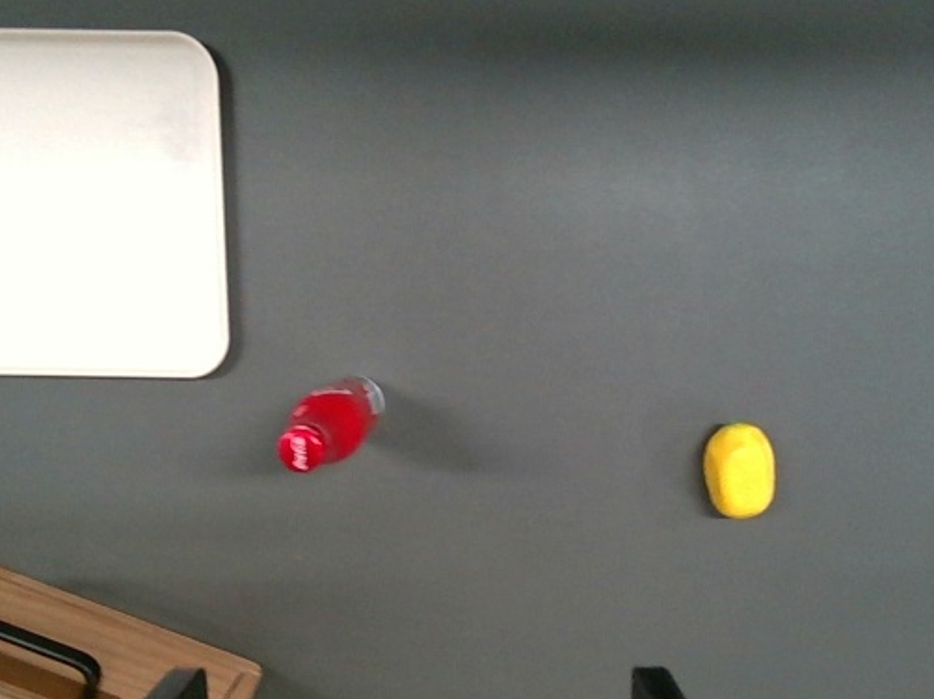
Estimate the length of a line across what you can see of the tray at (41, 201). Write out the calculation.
Actual size ≈ 27.1 cm
Opposite edges: (42, 30), (42, 376)
Size in pixels = 376 − 30 = 346 px
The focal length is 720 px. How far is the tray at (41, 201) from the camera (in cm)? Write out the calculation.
Distance from the camera = focal length × actual size ÷ size in pixels = 720 × 27.1 ÷ 346 = 56.4 cm
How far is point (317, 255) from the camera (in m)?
0.581
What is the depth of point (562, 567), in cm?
63.1
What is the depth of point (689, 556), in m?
0.628
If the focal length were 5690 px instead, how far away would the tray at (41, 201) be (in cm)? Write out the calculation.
Distance from the camera = focal length × actual size ÷ size in pixels = 5690 × 27.1 ÷ 346 = 445.7 cm
